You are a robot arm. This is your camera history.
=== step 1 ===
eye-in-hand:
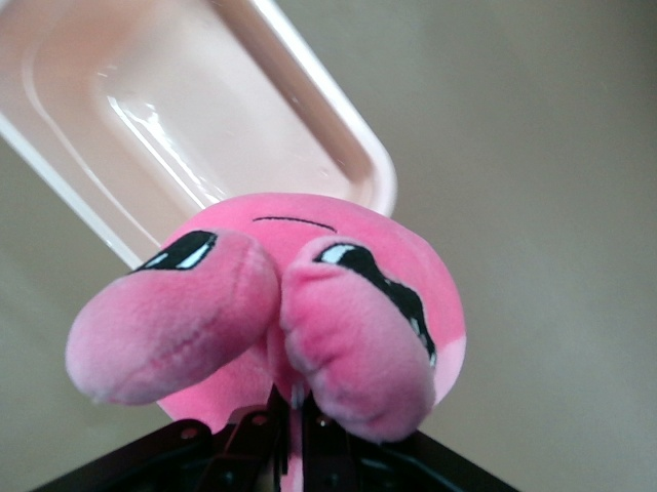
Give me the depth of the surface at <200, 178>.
around 0.455 m
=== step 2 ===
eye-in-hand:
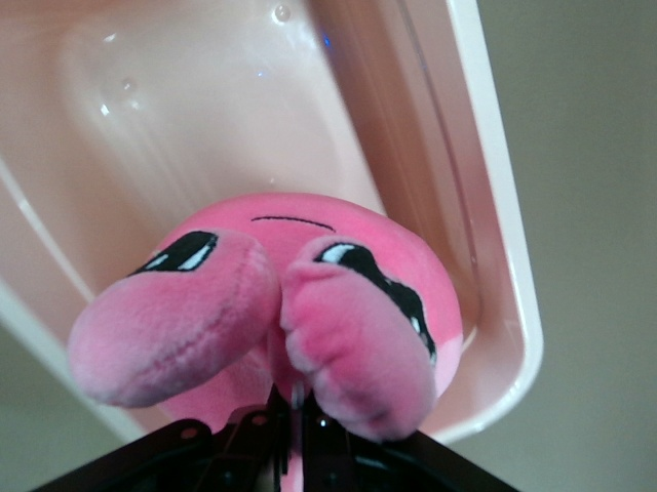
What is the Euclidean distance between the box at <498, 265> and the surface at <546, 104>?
around 0.178 m
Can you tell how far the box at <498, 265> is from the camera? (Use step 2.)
around 0.213 m
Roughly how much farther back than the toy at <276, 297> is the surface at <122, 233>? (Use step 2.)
around 0.158 m
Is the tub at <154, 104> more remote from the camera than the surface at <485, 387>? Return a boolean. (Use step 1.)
false
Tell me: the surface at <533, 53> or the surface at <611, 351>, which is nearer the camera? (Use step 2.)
the surface at <533, 53>
